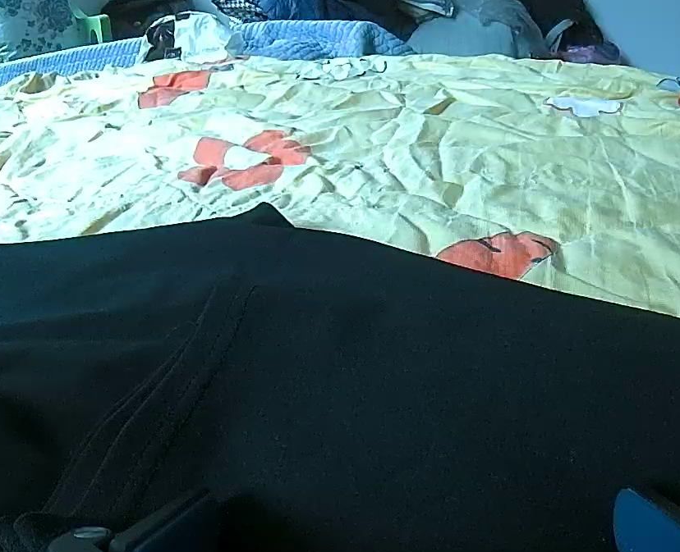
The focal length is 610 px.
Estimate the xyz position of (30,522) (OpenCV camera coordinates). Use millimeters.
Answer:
(-80, 58, 132)

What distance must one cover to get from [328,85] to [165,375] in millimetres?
470

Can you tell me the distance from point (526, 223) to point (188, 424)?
197 millimetres

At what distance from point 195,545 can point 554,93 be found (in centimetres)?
51.1

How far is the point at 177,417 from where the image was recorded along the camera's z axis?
0.16m

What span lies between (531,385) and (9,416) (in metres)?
0.15

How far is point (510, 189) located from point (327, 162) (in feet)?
0.40

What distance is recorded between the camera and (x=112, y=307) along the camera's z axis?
0.23 metres

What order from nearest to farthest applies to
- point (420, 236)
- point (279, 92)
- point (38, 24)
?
1. point (420, 236)
2. point (279, 92)
3. point (38, 24)

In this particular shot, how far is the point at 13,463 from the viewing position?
0.15 metres

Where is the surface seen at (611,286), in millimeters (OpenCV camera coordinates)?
(110, 3, 233)

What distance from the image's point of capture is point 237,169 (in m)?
0.39

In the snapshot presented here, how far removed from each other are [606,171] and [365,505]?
289mm

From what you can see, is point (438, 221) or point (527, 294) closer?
point (527, 294)

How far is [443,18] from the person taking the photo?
1906mm

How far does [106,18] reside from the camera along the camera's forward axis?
7.171 ft

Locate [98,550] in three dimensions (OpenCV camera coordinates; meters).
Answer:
(-0.038, 0.040, 0.081)

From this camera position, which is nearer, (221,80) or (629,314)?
(629,314)

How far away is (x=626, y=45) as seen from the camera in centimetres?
215.7

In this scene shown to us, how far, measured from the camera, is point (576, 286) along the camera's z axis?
23.4cm

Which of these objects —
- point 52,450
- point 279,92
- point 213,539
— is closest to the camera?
point 213,539

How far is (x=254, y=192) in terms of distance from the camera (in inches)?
14.17
